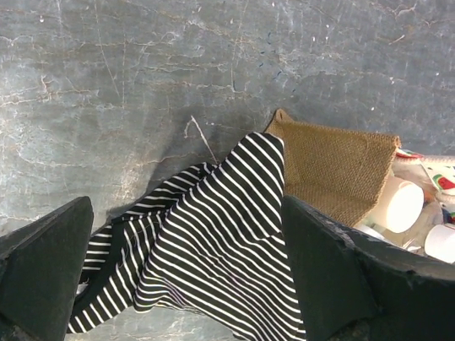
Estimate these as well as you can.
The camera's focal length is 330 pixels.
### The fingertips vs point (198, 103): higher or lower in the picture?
lower

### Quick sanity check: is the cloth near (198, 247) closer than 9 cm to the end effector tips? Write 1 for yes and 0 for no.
0

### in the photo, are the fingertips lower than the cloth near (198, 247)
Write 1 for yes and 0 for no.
0

